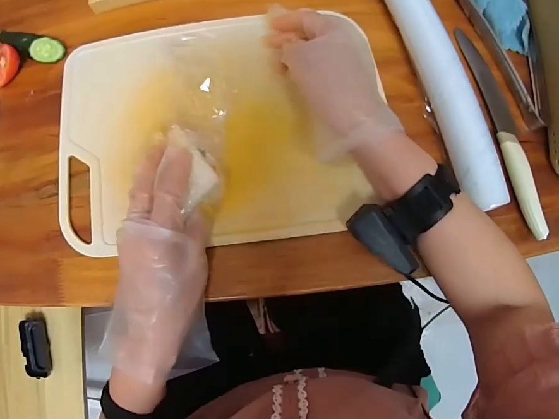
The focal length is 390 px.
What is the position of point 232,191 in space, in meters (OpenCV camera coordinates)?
(-0.042, -0.016, 0.346)

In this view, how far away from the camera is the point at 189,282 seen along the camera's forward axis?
0.284 metres

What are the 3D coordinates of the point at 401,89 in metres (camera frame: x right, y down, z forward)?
(0.130, -0.122, 0.379)

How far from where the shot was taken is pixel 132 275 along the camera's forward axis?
27.4cm

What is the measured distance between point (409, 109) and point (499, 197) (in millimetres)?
126

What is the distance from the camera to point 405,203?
0.306 meters

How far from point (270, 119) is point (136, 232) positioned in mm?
165

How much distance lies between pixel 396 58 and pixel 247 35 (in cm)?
16.2

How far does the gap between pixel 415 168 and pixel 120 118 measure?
27.6 cm

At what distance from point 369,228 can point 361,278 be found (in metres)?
0.058

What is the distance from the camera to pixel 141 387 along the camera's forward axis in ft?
0.892

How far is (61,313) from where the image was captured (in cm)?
59.6

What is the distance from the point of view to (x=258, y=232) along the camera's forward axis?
1.130ft

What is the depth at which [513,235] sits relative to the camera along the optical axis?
367 mm

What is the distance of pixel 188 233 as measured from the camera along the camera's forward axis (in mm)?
297

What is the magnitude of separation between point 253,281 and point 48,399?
0.527 m

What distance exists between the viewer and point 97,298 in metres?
0.330

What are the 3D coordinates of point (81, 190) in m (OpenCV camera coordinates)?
(-0.192, -0.019, 0.346)
